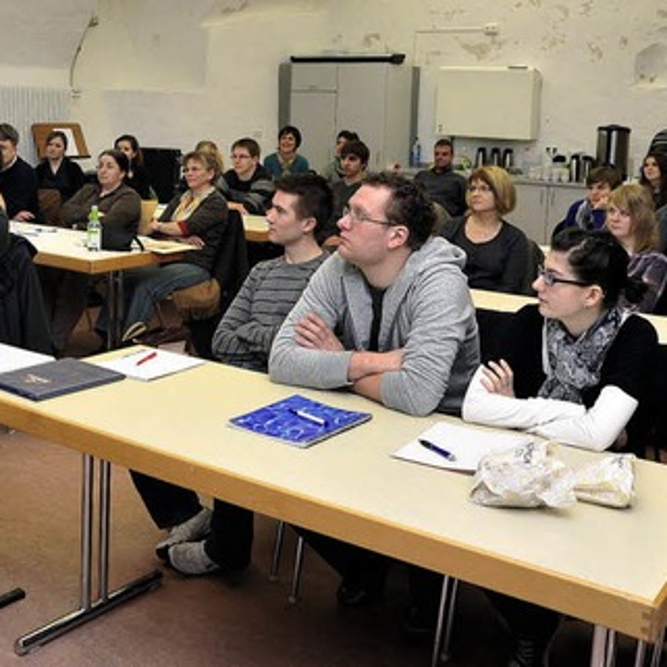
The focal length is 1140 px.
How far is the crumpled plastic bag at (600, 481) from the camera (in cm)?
209.8
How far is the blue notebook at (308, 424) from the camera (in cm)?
251.9
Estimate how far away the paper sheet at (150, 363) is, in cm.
301.9
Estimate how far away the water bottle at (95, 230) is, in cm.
560.4
